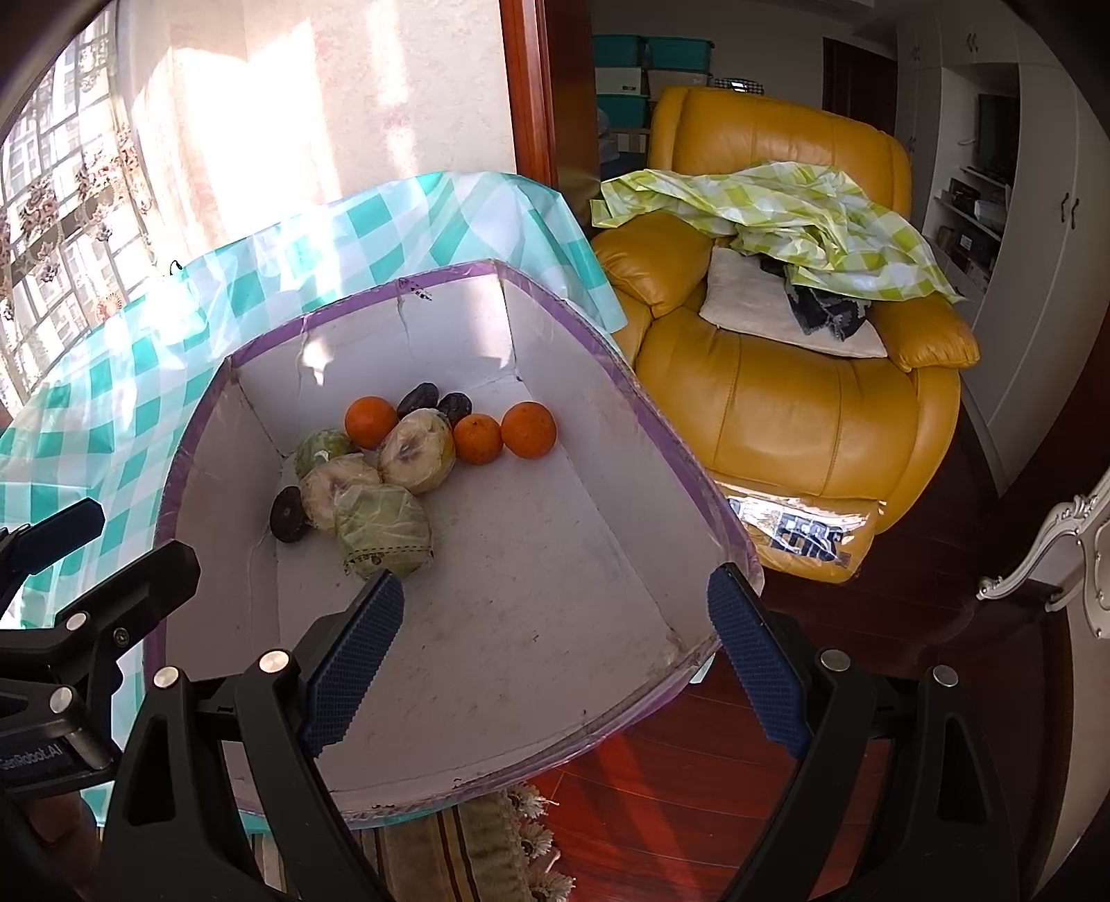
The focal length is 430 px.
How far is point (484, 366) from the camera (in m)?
0.37
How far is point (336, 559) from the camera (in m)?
0.26
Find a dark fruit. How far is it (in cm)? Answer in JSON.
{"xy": [291, 524], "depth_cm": 26.2}
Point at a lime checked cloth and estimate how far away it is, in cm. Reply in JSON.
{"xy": [799, 214], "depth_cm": 71.7}
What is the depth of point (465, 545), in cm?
27.0
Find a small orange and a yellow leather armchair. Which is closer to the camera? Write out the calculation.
Small orange: pixel (529, 424), depth ≈ 29.6 cm
Yellow leather armchair: pixel (834, 443), depth ≈ 68.0 cm
Compare the depths: 29.6 < 68.0
Closer to the camera: small orange
